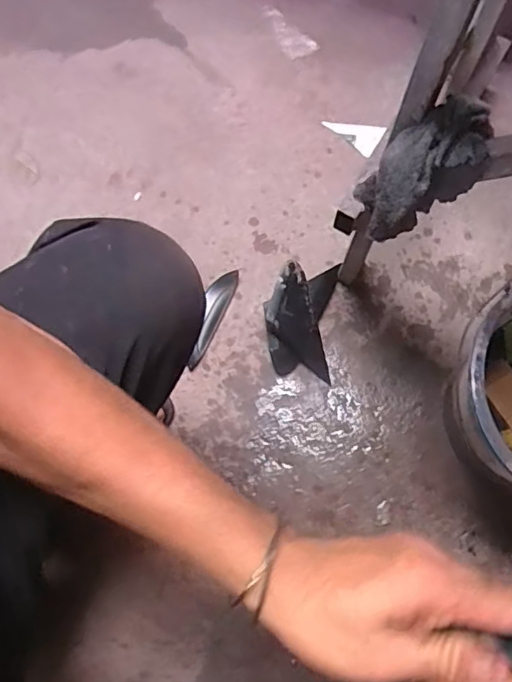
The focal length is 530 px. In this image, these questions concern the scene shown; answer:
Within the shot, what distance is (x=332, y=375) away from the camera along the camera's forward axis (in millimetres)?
775

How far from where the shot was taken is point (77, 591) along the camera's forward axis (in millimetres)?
719

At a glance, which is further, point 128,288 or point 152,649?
point 152,649

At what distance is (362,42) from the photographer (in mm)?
954

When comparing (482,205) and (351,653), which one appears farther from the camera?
(482,205)

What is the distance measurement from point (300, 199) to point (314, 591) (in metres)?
0.684

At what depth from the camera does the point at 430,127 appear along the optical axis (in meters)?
0.452

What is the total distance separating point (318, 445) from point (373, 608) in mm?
477

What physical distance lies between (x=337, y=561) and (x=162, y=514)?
0.331ft

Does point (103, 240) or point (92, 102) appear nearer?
point (103, 240)

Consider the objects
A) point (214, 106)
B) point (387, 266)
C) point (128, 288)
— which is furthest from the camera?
point (214, 106)

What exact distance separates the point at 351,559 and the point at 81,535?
547 millimetres

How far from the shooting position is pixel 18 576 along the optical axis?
400mm

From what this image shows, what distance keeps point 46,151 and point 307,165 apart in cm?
43.4

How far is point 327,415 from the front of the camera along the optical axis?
0.757 meters

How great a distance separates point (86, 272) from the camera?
36.4 cm

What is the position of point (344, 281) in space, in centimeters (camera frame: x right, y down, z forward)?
(13.6, -9.1, 80.8)

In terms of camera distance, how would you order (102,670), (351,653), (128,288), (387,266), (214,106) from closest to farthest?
(351,653) → (128,288) → (102,670) → (387,266) → (214,106)

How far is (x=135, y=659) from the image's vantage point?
69.2 centimetres

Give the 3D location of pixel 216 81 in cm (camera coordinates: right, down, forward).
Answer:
(-6.6, -44.3, 91.7)

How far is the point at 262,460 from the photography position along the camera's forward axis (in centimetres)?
74.2

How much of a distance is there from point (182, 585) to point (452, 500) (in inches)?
15.46

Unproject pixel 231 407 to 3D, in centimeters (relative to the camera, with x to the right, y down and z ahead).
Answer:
(-3.5, 9.7, 77.1)
